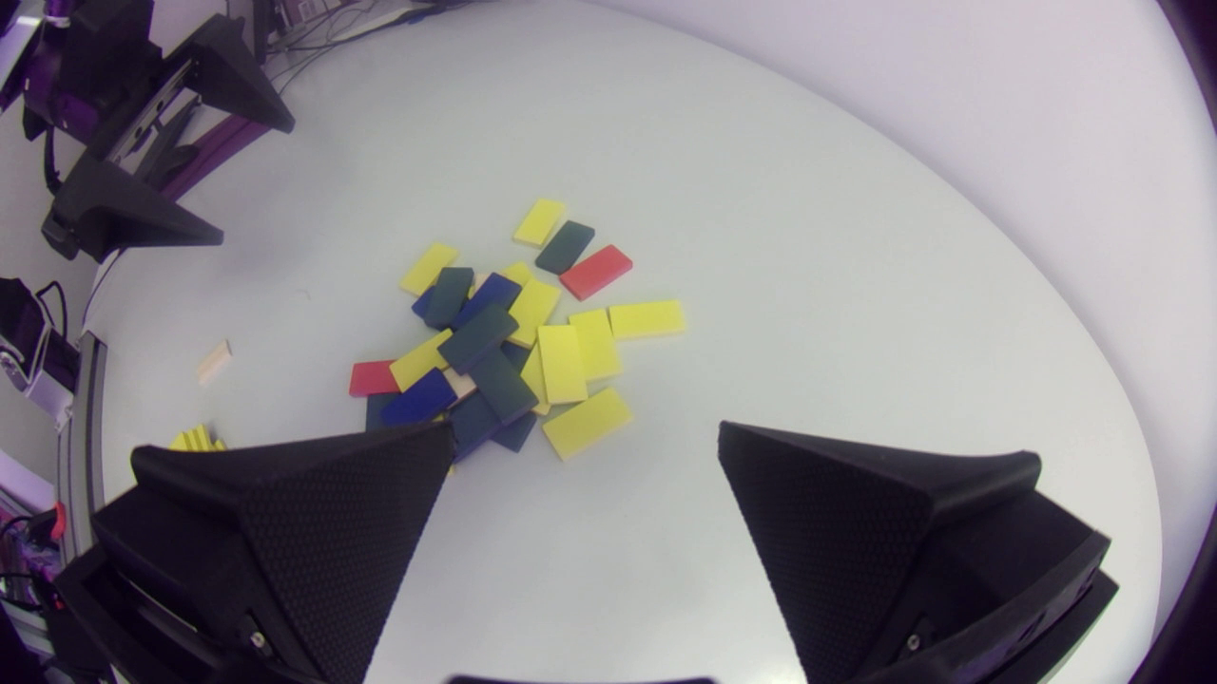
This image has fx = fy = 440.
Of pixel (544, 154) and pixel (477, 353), pixel (544, 154) is lower.
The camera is 211 mm above the table.
